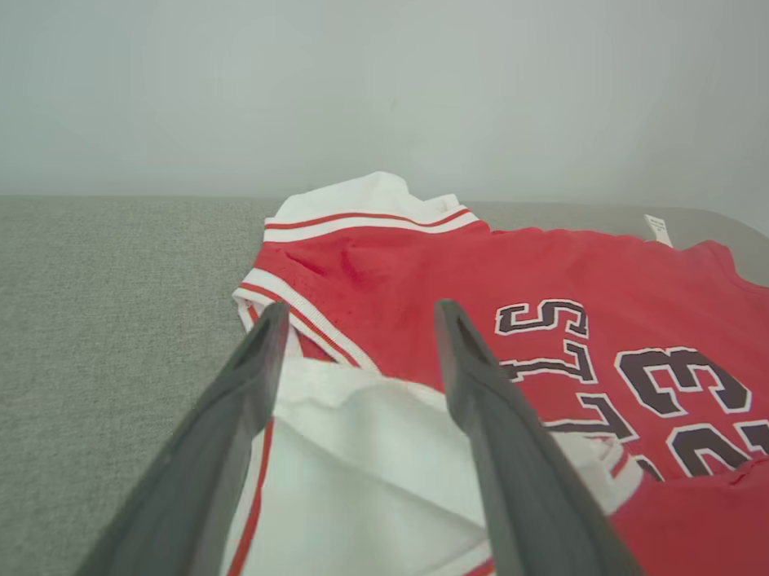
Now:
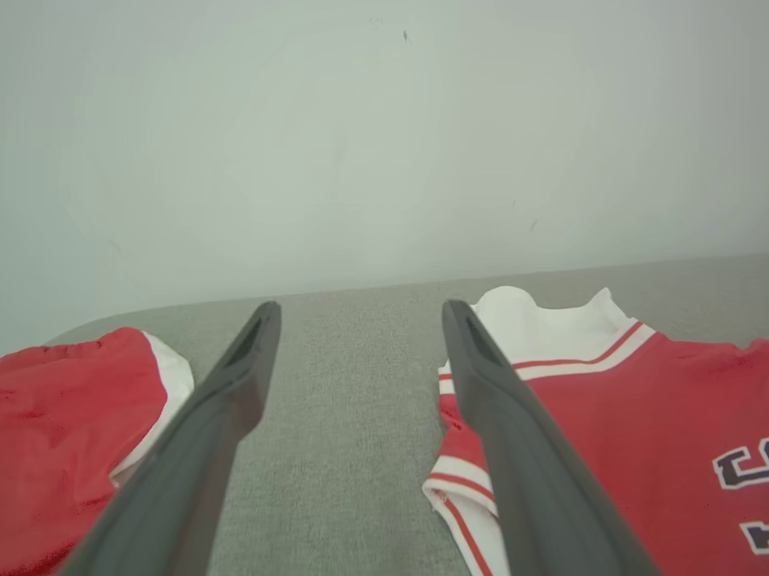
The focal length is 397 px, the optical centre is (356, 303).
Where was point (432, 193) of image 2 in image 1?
[296, 80]
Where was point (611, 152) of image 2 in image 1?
[508, 75]
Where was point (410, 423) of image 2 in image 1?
hidden
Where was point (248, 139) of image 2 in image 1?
out of view
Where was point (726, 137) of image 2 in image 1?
[615, 86]
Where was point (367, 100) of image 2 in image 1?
out of view
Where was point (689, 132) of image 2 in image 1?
[586, 71]
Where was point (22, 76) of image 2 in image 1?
out of view
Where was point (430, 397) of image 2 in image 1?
hidden
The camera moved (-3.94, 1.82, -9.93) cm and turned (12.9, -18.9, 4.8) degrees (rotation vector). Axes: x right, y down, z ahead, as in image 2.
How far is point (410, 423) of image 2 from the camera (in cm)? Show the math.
In image 1: hidden, so can't triangulate
Depth ≈ 24.7 cm
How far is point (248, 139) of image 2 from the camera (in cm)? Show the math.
In image 1: out of view, so can't triangulate
Depth ≈ 49.4 cm
